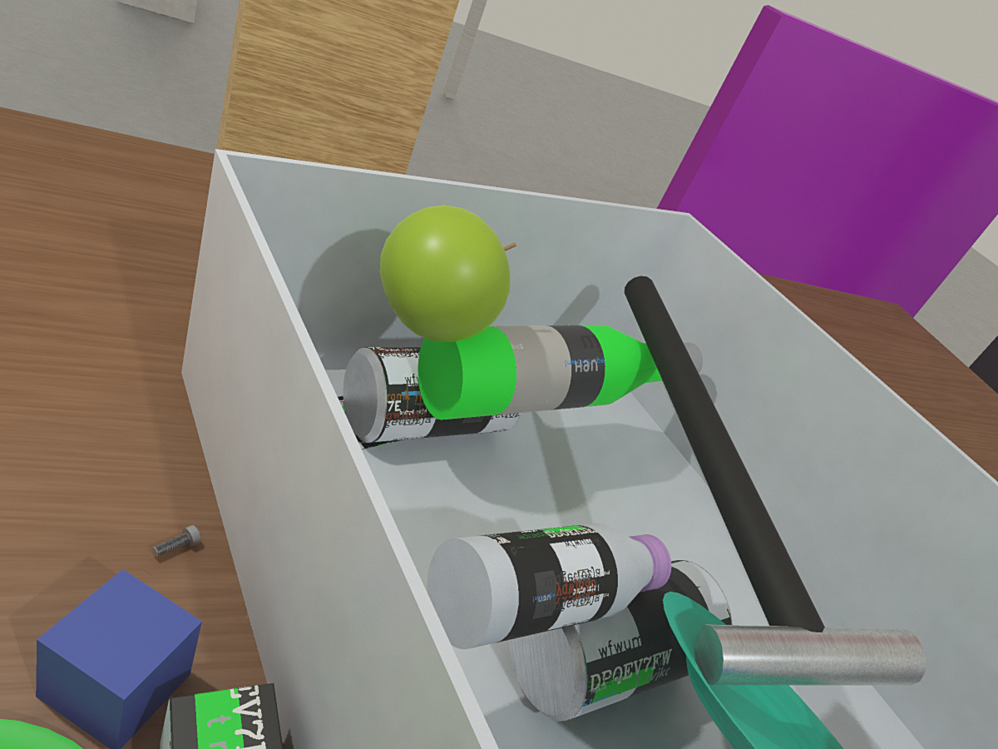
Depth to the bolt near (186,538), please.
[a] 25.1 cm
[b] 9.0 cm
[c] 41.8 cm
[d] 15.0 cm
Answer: c
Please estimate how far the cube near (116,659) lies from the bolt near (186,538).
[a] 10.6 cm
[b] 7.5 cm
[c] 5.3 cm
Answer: a
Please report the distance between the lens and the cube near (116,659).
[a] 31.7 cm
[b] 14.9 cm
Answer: a
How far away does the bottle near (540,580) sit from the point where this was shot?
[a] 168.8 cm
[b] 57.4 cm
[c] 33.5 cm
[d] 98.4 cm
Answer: c
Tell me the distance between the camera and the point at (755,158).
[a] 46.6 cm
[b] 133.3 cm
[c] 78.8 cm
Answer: b
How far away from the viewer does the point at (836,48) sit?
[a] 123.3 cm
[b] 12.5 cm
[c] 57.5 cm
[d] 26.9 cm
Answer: a
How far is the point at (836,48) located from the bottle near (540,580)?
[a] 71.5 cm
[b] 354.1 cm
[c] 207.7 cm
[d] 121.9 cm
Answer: d
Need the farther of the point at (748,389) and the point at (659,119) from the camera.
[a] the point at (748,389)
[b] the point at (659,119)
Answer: b
